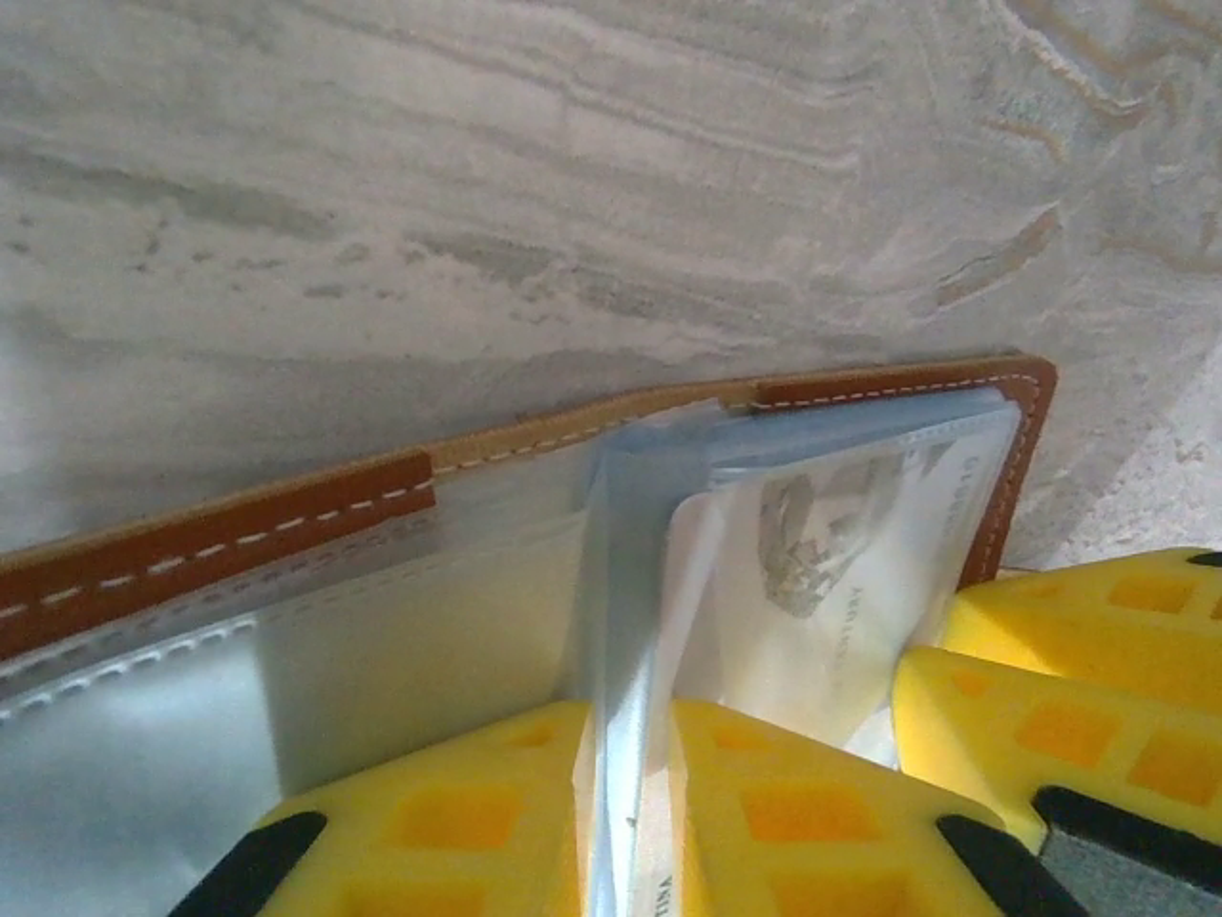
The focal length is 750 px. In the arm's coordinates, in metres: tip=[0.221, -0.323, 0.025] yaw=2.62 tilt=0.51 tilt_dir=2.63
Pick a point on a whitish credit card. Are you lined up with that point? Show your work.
Whitish credit card: at (841, 556)
Going straight down, the gripper lands at: (630, 741)
Gap right in the image ≈ 0.031 m
Gap up in the image ≈ 0.018 m
Image right, in the arm's axes = (cos(yaw), sin(yaw)) = (cos(2.62), sin(2.62)) = (-0.867, 0.498)
Image up, in the arm's axes = (-sin(yaw), cos(yaw)) = (-0.498, -0.867)
Move = gap right · image right + gap up · image up = 0.031 · (-0.867, 0.498) + 0.018 · (-0.498, -0.867) = (-0.036, 0.000) m
Target = tip + move = (0.221, -0.323) + (-0.036, 0.000) = (0.185, -0.323) m
Distance to move = √((-0.036)² + 0.000²) = 0.036 m
Lined up (within 0.02 m)? 0.036 ≥ 0.02, so no
